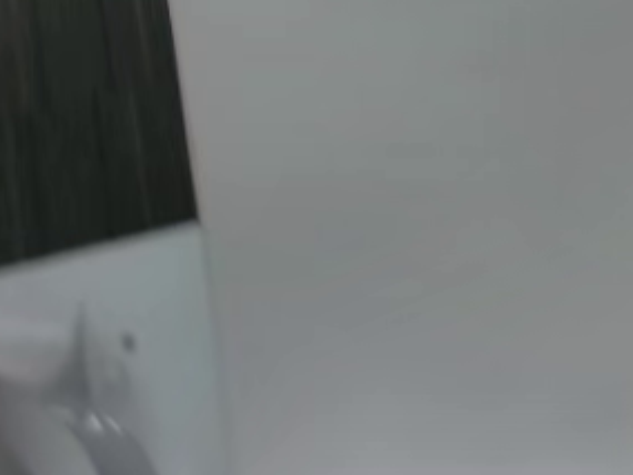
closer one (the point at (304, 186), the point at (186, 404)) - The point at (304, 186)
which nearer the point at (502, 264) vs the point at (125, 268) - The point at (502, 264)
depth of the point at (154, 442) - 87.6 cm
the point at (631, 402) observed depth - 28.2 cm
